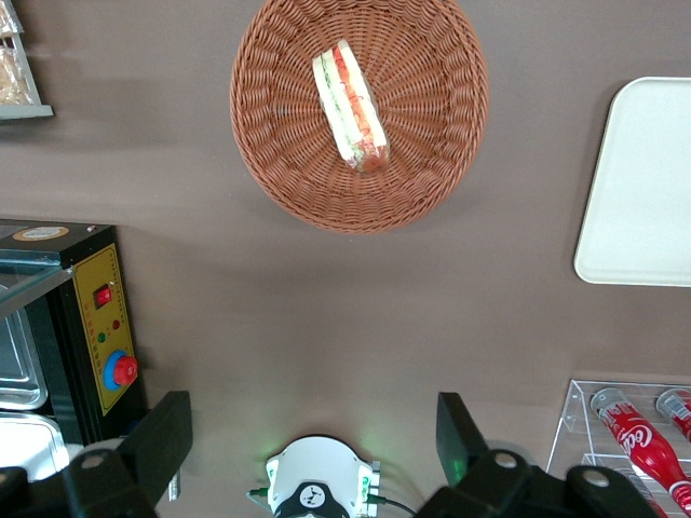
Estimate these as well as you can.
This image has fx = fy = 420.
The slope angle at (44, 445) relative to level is 4°.
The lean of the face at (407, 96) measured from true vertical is 89°.
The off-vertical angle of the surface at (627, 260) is 89°.
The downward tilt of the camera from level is 69°.
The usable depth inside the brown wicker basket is 2 inches.
